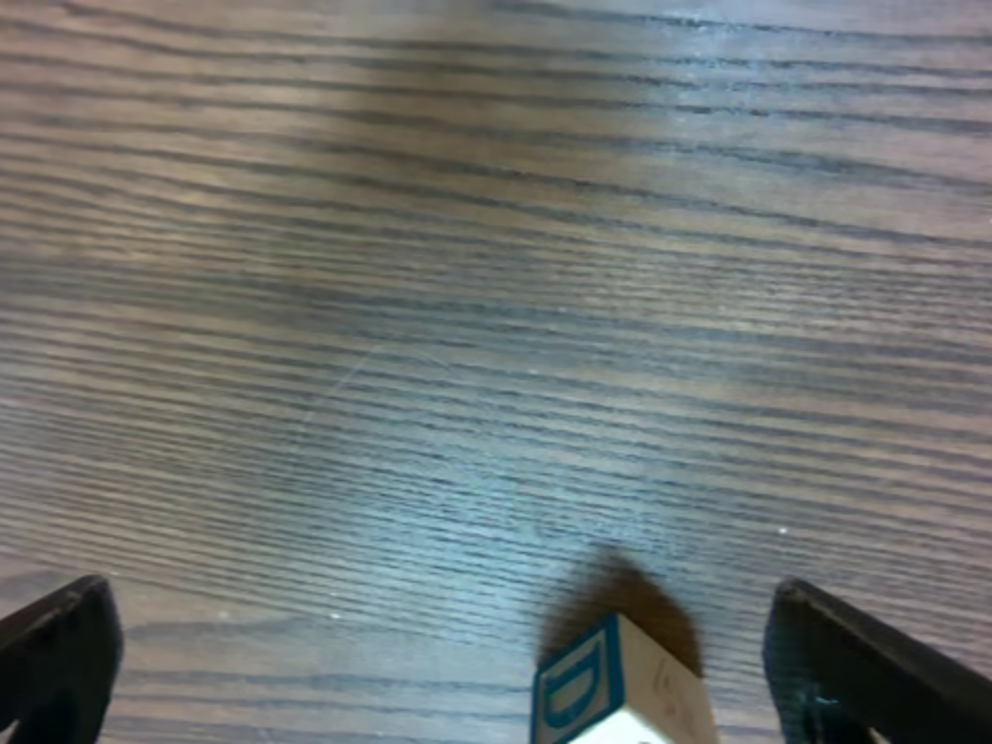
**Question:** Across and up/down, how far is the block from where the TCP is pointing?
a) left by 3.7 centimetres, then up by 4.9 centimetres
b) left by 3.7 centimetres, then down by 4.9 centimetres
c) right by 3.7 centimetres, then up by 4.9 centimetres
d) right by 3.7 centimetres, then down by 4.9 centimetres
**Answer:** d)

